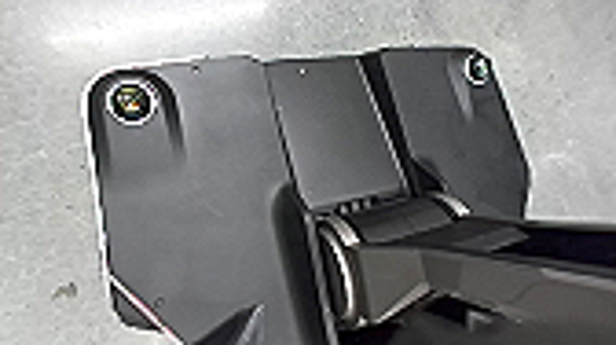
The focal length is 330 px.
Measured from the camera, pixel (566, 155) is 106.1 cm away.
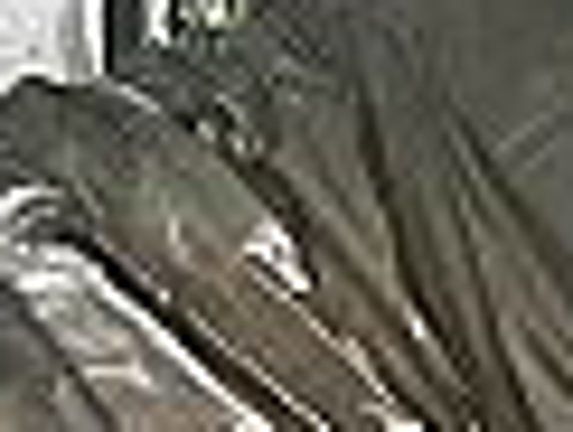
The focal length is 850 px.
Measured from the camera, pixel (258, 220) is 14.7 cm away.
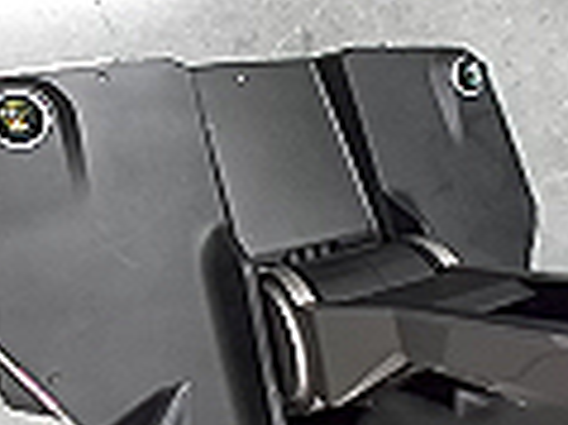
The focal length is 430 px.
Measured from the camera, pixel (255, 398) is 39.5 cm away.
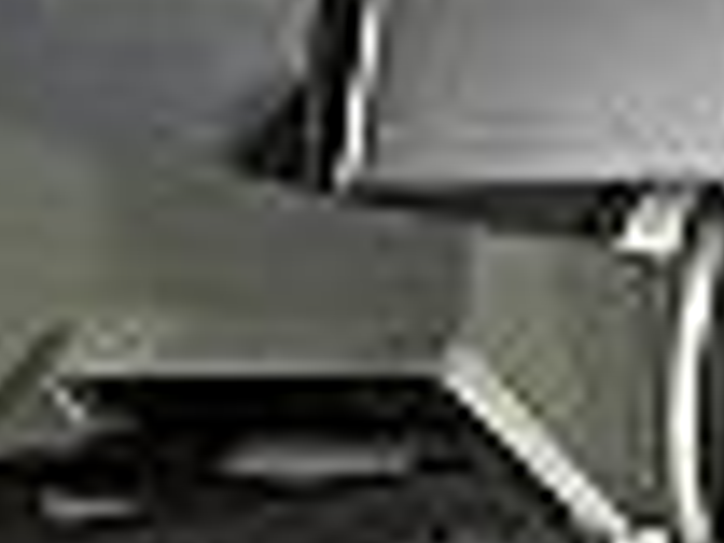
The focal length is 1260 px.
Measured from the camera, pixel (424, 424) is 29.1 cm away.
